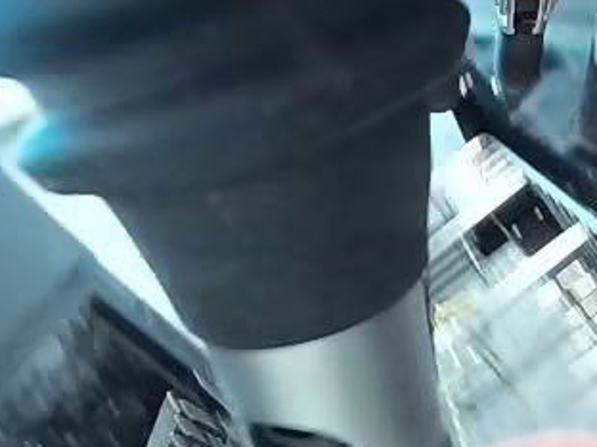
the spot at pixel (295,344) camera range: 7.3 cm
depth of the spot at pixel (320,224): 6.6 cm
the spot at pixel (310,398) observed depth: 7.2 cm
